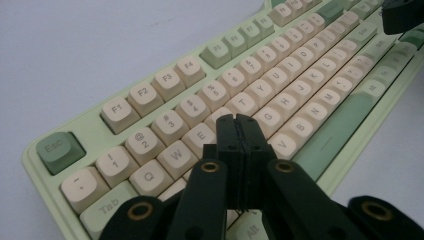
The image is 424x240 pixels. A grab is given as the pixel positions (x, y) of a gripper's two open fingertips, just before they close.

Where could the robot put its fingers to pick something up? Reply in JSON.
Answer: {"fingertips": [[25, 175], [95, 132]]}

